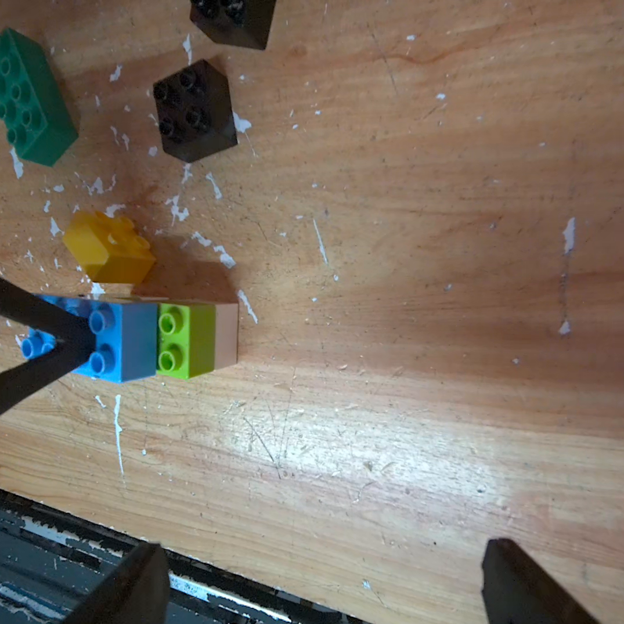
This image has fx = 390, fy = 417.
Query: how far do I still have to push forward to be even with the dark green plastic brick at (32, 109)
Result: 192 millimeters
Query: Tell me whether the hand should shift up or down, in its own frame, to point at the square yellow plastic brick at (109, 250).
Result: up
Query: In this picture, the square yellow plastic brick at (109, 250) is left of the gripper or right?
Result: left
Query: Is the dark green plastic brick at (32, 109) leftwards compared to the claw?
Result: yes
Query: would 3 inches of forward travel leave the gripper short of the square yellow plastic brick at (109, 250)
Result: yes
